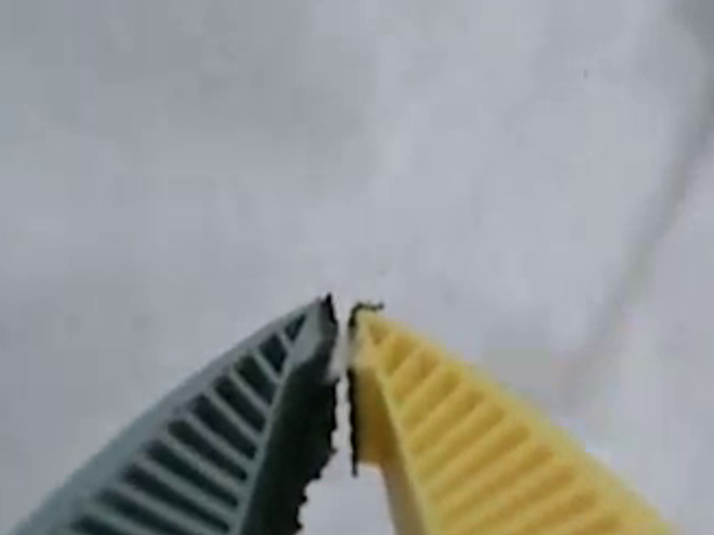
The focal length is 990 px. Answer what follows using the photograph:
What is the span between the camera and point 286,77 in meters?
0.156

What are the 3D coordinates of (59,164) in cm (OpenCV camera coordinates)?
(-4.7, -1.6, 15.8)

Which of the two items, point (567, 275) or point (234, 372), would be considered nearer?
point (234, 372)

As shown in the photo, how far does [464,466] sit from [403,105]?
7.1cm

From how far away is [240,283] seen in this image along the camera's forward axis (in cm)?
16.1

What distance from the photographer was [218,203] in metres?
0.160

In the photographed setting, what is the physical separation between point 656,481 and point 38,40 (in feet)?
0.406

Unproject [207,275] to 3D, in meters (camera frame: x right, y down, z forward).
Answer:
(-0.024, 0.001, 0.161)

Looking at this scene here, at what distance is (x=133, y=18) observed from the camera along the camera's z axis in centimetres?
15.2

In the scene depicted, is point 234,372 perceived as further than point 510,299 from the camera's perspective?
No

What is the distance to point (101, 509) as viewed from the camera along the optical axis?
9.5 cm

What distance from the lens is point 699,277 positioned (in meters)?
0.163

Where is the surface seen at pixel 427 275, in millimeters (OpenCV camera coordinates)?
(12, 1, 161)

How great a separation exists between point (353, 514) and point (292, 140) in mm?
62

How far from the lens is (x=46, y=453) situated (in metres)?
0.168

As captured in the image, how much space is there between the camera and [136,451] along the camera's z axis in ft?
0.333

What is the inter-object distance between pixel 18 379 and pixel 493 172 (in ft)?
0.274

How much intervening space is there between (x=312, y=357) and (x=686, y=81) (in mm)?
81

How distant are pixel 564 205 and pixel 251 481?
8.1cm

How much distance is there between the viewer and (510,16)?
0.154 m
